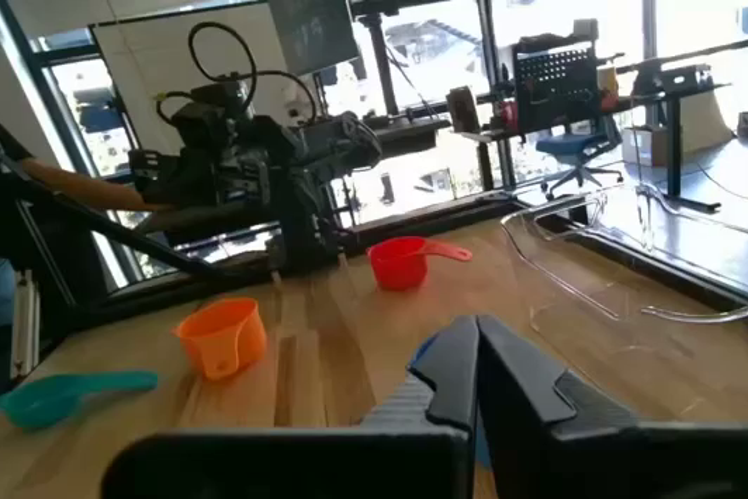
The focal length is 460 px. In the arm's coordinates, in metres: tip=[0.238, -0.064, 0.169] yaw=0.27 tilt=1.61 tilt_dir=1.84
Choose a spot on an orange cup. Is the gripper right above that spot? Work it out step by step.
Orange cup: at (220, 332)
Where the gripper would land: below the picture
Gap right in the picture ≈ -0.254 m
Gap up in the picture ≈ 0.309 m
Picture right, in the arm's axes = (cos(yaw), sin(yaw)) = (cos(0.27), sin(0.27)) = (0.964, 0.267)
Picture up, in the arm's axes = (-sin(yaw), cos(yaw)) = (-0.267, 0.964)
Move = gap right · picture right + gap up · picture up = -0.254 · (0.964, 0.267) + 0.309 · (-0.267, 0.964) = (-0.327, 0.230) m
New position = tip + move = (0.238, -0.064) + (-0.327, 0.230) = (-0.089, 0.166) m
Length of the move = √((-0.327)² + 0.230²) = 0.400 m
Lined up (within 0.02 m)? 0.400 ≥ 0.02, so no
